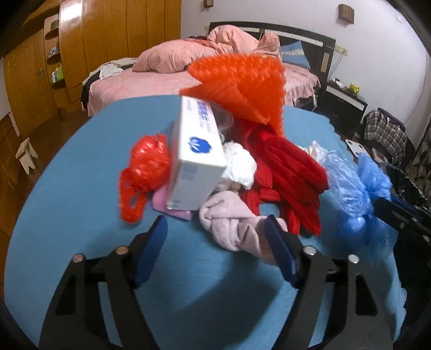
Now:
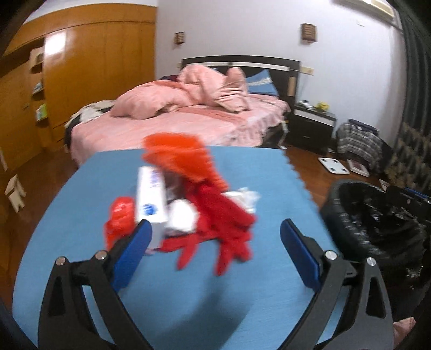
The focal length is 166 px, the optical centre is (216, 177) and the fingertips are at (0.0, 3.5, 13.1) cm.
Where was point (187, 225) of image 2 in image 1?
[249, 176]
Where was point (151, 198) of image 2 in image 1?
[200, 131]
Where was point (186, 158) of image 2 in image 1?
[254, 84]
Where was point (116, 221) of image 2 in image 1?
[139, 168]
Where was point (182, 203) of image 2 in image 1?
[241, 148]
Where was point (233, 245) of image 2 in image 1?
[300, 213]
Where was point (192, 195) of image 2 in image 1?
[246, 142]
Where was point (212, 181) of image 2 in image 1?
[276, 127]
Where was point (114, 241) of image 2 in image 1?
[133, 200]
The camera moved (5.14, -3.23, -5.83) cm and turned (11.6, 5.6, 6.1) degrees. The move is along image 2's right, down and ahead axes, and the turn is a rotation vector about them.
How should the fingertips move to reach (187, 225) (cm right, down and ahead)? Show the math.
Match in image 1: (249, 176)
Lens distortion: small
Without the rotation = (249, 176) rotated by (-11.6, -5.6, -6.1) degrees = (234, 207)
Parallax in x = 234 − 187 = 47 px
Pixels from centre = 234 − 216 = 18 px
Depth = (focal length × move right − pixels from centre × move ahead) / parallax = (166 × 5.14 − 18 × (-5.83)) / 47 = (853.24 − (-104.94)) / 47 = 958.18 / 47 = 20.4 cm
Right of the camera ≈ -3.7 cm
Down from the camera ≈ 6.2 cm
From the fingertips = (right, down, depth) − fingertips = (-3.7, 6.2, 20.4) − (0.0, 3.5, 13.1) = (-3.7, 2.7, 7.3) cm
Between the fingers? no
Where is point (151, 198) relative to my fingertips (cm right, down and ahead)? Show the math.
Match in image 1: (200, 131)
Lens distortion: too large to triangulate
Depth by eye ≈ 18.8 cm
Right of the camera ≈ -7.9 cm
Down from the camera ≈ 2.5 cm
From the fingertips = (right, down, depth) − fingertips = (-7.9, 2.5, 18.8) − (0.0, 3.5, 13.1) = (-7.9, -1.0, 5.7) cm
Between the fingers? no
